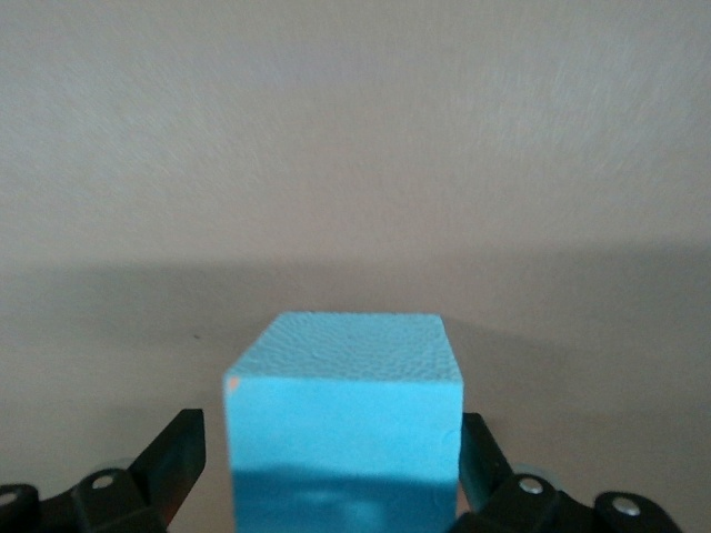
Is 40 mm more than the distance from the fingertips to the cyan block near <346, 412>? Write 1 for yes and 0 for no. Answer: 0
